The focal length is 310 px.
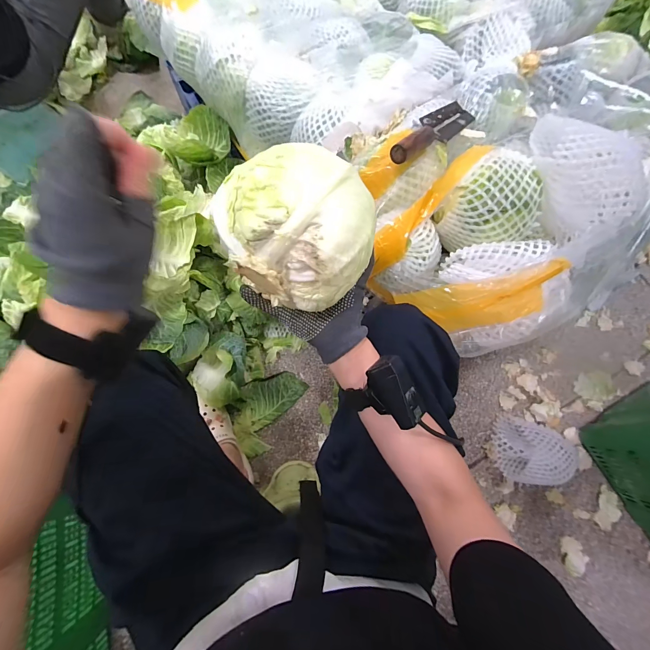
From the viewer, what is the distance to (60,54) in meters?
0.842

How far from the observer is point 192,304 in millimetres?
709

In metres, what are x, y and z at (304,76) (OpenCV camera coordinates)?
(-0.039, -0.477, 0.590)

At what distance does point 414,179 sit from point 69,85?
1.357 m

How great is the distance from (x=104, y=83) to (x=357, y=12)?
101.1 centimetres

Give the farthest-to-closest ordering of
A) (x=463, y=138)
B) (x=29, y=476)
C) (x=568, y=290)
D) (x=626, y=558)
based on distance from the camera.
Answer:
(x=626, y=558) → (x=463, y=138) → (x=568, y=290) → (x=29, y=476)

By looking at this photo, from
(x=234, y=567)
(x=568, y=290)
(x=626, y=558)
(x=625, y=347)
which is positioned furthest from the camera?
(x=625, y=347)

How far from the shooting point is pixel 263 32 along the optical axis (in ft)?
2.043

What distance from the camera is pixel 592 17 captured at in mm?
706

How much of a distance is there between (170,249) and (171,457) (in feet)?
1.352

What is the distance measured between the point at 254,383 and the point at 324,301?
0.559 metres

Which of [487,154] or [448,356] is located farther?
[487,154]

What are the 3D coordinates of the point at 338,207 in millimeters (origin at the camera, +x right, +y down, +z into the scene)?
(11, -92, 240)

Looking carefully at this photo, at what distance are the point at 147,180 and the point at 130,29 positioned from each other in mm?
1409

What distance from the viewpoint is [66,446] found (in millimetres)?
232

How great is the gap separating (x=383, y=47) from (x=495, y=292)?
55.9cm

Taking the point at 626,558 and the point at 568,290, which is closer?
the point at 568,290

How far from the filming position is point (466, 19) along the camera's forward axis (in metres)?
0.712

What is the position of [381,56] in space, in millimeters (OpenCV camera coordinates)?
(111, -523, 598)

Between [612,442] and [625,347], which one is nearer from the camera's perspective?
[612,442]

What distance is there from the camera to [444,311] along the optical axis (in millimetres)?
499

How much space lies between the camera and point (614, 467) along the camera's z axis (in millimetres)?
693

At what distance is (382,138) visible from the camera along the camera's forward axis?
523mm
